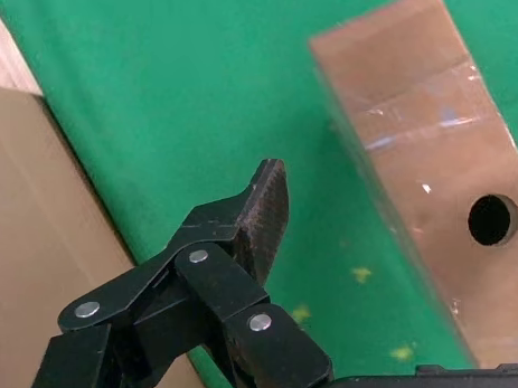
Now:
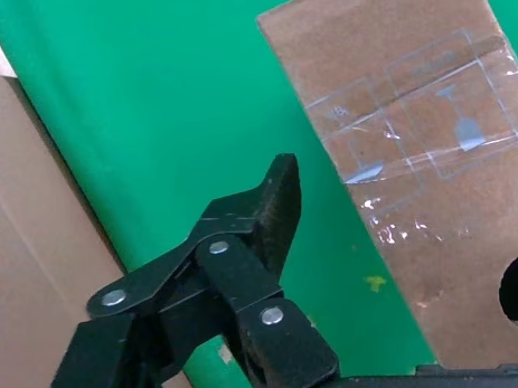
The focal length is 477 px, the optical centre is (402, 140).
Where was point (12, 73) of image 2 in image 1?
[40, 92]
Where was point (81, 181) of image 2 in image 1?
[99, 188]
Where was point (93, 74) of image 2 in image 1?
[114, 92]
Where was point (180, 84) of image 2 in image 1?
[192, 99]
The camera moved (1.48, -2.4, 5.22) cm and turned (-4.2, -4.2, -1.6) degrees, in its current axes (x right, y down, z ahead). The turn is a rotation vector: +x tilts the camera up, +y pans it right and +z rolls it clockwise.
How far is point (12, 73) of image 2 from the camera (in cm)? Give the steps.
In image 1: (40, 92)
Lens distortion: too large to triangulate
Depth by eye: about 30.6 cm
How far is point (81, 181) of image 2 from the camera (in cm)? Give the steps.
In image 1: (99, 188)
Lens distortion: too large to triangulate
Depth by eye: about 31.2 cm
